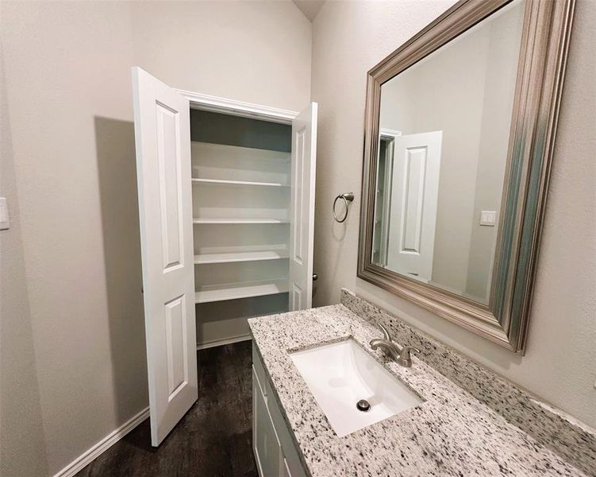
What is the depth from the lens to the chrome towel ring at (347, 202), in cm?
137.9
